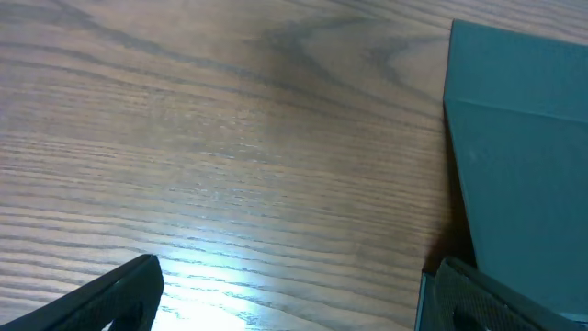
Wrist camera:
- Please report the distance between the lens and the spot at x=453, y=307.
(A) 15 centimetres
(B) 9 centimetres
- B
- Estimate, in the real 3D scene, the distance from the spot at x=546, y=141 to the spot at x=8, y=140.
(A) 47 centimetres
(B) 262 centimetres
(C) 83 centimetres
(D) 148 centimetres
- A
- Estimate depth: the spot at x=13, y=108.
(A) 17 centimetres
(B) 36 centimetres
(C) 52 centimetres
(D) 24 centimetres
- D
